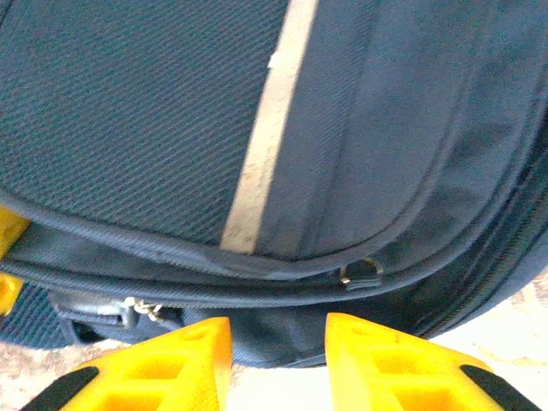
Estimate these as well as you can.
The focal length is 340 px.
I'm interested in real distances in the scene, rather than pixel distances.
The distance of pixel 463,362 from pixel 130,290 is about 9 cm.
The vector from pixel 499,336 to pixel 425,354 has a length of 15 cm.
In the depth comparison of pixel 499,336 and pixel 17,354, the closer one is pixel 499,336.
The image puts pixel 490,349 at a depth of 18 cm.
Pixel 281,318 sits 12 cm from the camera.
From pixel 281,318 to pixel 17,354 it is 22 cm.
